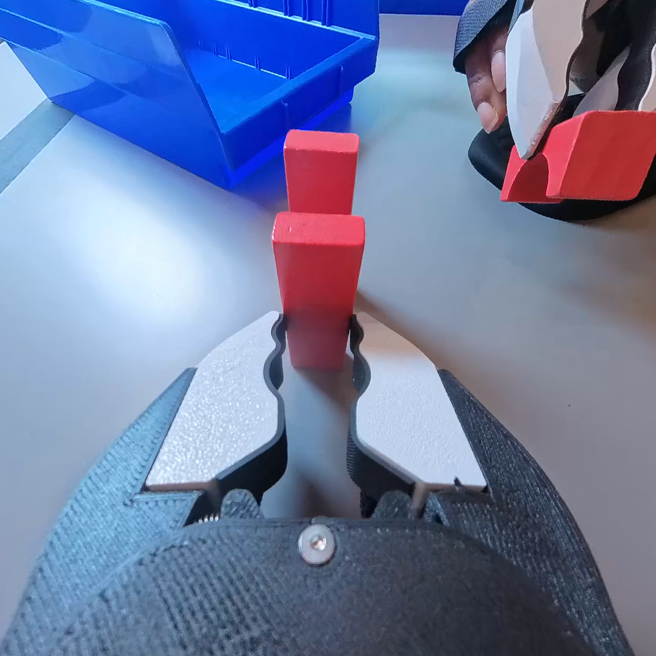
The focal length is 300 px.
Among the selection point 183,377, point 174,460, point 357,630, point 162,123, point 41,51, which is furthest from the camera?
point 41,51

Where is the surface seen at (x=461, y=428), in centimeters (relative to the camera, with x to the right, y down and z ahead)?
(3.3, 2.5, 7.5)

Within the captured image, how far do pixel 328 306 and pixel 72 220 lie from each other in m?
0.24

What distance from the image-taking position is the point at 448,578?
4.5 cm

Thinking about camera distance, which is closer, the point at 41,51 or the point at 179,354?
the point at 179,354

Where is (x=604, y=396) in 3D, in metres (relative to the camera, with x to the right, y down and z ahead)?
(0.147, 0.038, 0.166)

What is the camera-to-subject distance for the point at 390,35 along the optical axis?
0.43m

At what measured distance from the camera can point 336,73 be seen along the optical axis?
0.26m

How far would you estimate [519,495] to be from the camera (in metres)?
0.06

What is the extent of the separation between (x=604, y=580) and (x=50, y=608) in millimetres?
184

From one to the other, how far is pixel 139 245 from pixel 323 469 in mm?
200

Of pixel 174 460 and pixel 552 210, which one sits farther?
pixel 552 210

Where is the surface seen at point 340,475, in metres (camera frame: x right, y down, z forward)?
(0.005, 0.070, 0.142)

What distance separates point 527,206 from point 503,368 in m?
0.15

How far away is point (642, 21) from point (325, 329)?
0.642ft

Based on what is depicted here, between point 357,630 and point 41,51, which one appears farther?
point 41,51

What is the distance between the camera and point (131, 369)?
0.546 ft

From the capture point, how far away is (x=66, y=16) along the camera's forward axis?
0.645 feet

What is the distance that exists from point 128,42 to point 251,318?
177 mm

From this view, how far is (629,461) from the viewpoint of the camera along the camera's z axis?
14.9cm

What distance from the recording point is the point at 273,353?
10.0cm

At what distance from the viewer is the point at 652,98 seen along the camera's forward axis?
5.36 inches

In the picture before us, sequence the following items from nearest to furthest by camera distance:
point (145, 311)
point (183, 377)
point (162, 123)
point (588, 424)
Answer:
point (183, 377) < point (588, 424) < point (145, 311) < point (162, 123)
